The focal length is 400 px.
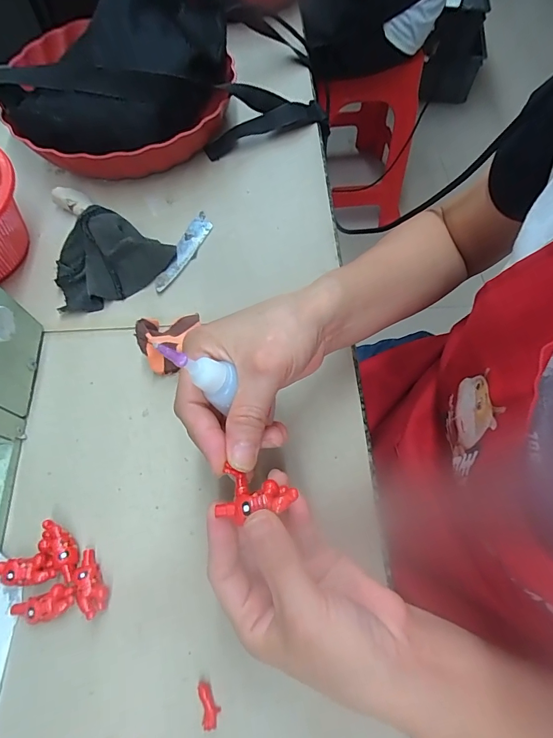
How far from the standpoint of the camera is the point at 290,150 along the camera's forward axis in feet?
1.49

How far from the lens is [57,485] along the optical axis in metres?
0.30

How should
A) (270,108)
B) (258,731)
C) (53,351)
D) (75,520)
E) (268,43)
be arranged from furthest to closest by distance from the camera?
1. (268,43)
2. (270,108)
3. (53,351)
4. (75,520)
5. (258,731)

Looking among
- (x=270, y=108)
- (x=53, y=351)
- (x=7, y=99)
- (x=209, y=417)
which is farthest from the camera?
(x=270, y=108)

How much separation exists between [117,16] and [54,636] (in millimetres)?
521

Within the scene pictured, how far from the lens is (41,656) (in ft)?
0.83

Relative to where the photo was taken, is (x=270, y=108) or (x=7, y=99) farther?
(x=270, y=108)

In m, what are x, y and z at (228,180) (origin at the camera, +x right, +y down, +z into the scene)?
(-0.052, -0.204, 0.430)

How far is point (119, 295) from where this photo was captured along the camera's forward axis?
367 millimetres

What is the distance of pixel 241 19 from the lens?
483 mm

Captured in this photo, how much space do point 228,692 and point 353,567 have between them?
4.57 inches

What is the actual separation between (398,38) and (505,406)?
3.113ft

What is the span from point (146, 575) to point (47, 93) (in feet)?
1.41

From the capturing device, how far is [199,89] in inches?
15.78

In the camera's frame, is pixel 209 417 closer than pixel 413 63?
Yes

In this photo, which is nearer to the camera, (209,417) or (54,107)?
(209,417)

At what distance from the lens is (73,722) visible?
0.792ft

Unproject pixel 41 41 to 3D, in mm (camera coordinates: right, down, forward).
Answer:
(-267, -371, 451)

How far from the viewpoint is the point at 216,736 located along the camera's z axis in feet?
0.79

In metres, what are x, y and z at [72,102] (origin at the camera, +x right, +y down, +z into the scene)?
(-0.193, -0.251, 0.374)

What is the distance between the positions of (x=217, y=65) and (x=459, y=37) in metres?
1.42

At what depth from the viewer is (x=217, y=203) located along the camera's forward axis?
41.6cm

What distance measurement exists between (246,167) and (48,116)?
19.6 cm
